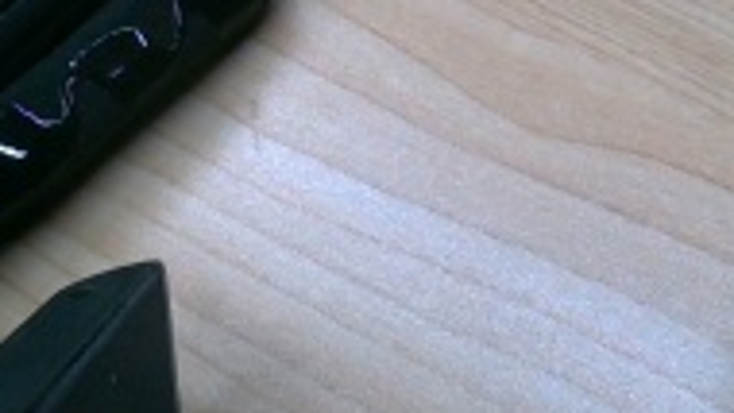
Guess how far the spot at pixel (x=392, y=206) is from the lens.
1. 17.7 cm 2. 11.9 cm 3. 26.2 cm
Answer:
2. 11.9 cm
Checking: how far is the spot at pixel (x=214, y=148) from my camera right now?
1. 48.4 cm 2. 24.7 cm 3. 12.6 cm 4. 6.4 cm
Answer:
3. 12.6 cm
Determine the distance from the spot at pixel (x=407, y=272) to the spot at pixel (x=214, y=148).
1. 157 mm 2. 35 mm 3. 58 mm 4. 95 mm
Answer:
2. 35 mm
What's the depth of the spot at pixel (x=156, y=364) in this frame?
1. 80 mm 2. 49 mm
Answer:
1. 80 mm
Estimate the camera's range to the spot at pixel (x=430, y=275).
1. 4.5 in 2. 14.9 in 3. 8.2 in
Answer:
1. 4.5 in
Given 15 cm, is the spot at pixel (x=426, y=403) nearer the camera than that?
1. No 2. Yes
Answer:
2. Yes
